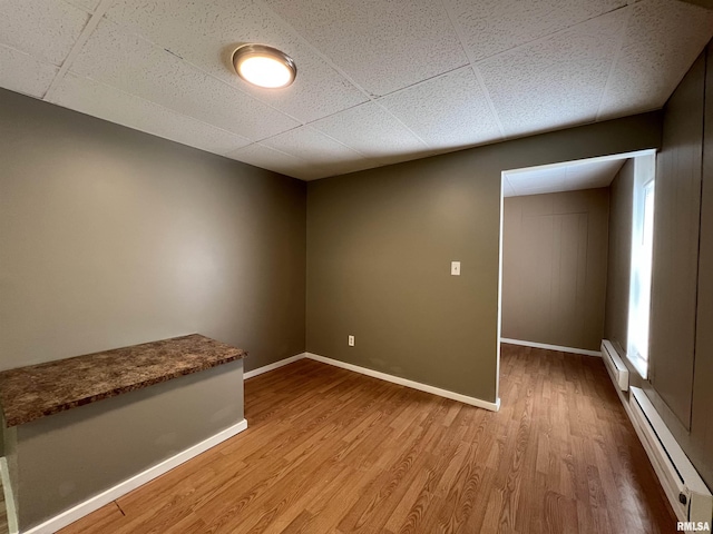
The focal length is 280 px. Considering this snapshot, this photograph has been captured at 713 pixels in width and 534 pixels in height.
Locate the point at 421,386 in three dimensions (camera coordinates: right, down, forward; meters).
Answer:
(0.68, 1.25, 2.97)

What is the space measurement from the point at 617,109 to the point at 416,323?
228 centimetres

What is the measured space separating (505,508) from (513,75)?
93.4 inches

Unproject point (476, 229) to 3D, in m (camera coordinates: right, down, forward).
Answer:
(1.11, -0.34, 2.62)

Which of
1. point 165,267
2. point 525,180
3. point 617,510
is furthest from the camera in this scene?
point 525,180

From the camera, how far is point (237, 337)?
3.12 meters

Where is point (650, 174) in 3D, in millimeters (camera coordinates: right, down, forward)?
(2601, -824, 2520)

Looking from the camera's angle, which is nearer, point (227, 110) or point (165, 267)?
point (227, 110)

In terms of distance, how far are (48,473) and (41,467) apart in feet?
0.15

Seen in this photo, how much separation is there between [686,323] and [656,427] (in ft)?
2.40

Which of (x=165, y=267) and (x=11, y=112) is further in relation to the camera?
(x=165, y=267)

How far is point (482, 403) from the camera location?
2.61 metres

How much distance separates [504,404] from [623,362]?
4.43ft

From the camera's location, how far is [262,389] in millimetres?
2930

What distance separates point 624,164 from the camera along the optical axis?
3145mm

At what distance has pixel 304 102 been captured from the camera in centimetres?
186

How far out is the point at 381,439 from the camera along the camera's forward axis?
216 centimetres

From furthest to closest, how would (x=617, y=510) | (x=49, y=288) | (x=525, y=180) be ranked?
(x=525, y=180) → (x=49, y=288) → (x=617, y=510)

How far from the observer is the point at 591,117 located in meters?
2.02

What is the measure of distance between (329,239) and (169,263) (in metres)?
1.76

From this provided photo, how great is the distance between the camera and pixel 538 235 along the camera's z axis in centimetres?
448

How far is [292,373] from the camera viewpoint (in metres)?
3.37

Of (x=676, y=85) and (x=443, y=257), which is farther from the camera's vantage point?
(x=443, y=257)
